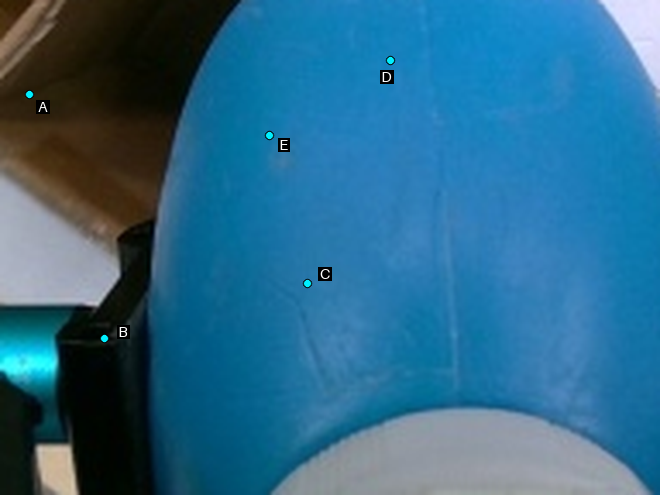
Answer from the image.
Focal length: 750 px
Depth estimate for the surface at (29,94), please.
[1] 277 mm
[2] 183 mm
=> 2
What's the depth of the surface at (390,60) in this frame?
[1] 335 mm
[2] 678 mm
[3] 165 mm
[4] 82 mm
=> 4
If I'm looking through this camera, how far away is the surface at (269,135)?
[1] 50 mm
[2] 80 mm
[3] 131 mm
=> 2
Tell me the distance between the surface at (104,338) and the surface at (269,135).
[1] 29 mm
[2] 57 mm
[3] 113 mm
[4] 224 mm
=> 1
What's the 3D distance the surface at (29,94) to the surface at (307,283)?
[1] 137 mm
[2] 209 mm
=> 1
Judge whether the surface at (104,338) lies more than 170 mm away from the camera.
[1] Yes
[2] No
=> 2
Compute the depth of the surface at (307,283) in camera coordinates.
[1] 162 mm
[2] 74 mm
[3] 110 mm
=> 2
